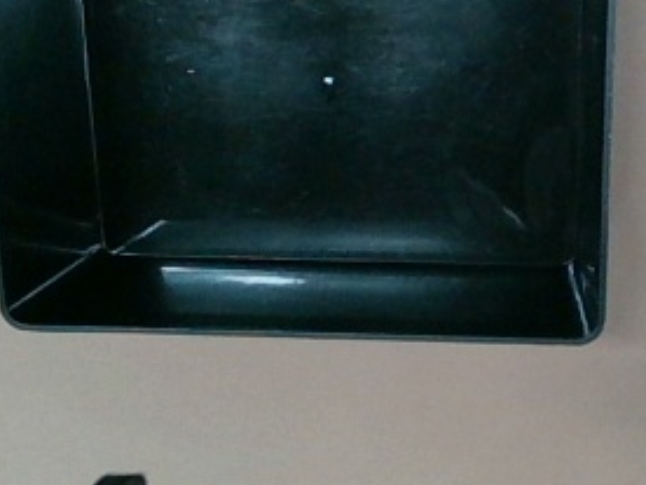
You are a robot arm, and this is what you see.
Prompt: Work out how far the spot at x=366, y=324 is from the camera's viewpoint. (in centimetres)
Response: Around 49.0 centimetres.

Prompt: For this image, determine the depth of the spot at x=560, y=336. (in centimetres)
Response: Somewhere near 46.0 centimetres.

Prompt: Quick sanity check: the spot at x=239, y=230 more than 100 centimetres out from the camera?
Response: no

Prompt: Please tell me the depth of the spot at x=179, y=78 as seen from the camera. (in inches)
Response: Around 22.4 inches.

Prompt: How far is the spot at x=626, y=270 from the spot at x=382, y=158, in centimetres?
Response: Somewhere around 16.5 centimetres.

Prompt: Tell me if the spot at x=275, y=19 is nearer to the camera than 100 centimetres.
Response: yes

